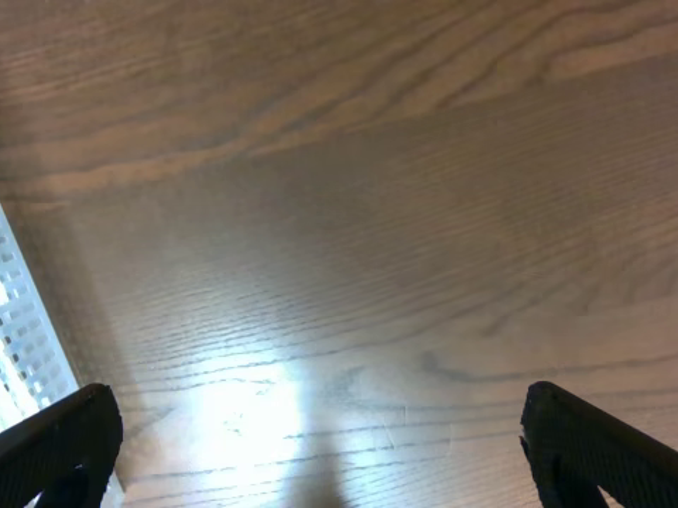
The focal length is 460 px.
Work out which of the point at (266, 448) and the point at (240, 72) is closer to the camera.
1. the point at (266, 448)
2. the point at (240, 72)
2
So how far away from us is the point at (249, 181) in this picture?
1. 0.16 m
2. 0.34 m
2
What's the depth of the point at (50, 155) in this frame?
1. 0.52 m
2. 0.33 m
2
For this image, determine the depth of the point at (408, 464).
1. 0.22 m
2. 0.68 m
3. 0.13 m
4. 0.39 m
4
